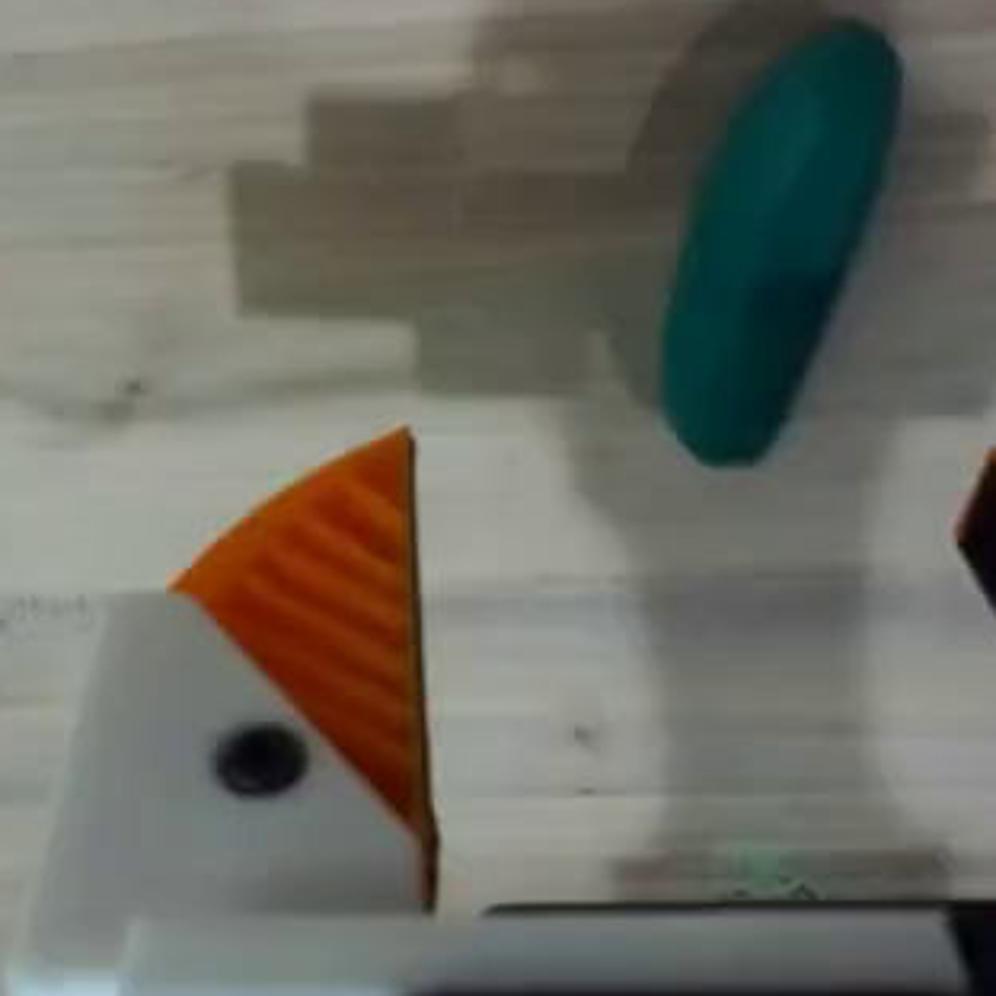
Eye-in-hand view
width (the vegetable) = 0.03 m
the vegetable maximum length = 0.08 m
